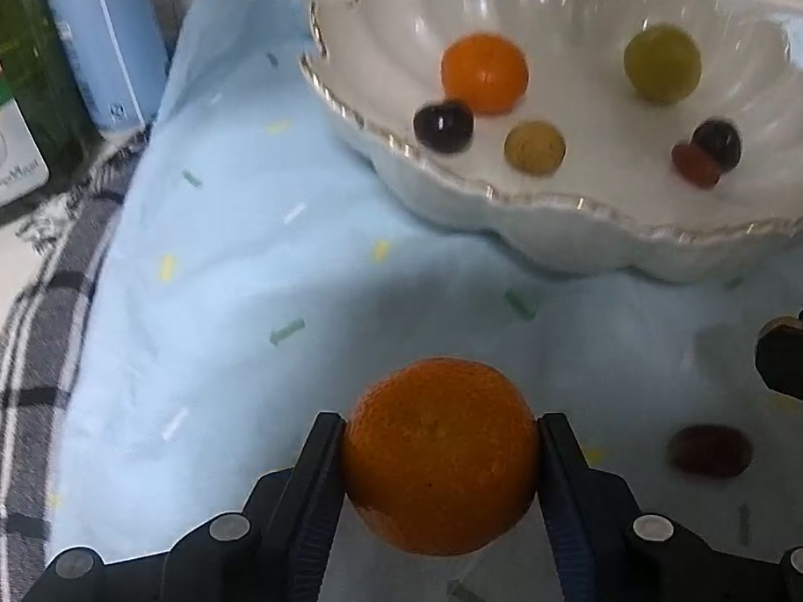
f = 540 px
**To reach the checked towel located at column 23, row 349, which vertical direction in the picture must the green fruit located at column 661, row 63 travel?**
down

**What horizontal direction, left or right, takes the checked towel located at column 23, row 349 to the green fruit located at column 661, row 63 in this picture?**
right

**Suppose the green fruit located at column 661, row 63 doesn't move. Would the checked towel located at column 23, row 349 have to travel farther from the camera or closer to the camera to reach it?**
farther

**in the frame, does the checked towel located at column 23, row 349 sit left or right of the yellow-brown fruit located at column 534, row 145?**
left

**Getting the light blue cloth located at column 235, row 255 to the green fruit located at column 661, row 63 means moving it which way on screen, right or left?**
right

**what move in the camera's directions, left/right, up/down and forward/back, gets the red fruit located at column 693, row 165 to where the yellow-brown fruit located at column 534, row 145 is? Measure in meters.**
0.085 metres left / 0.003 metres up / 0.010 metres back

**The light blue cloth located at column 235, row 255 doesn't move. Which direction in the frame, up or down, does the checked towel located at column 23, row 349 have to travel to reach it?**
up

